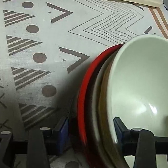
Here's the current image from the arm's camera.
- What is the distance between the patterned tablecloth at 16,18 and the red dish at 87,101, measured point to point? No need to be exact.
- 17 centimetres
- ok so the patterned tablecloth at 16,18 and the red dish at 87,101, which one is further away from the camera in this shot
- the patterned tablecloth
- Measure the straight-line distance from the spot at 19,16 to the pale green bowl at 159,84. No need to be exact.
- 20 centimetres
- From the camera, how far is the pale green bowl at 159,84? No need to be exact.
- 20 centimetres
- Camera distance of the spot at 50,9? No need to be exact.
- 26 centimetres
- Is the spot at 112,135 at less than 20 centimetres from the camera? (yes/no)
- yes
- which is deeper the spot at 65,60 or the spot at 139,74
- the spot at 65,60
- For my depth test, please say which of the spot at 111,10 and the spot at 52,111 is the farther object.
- the spot at 111,10
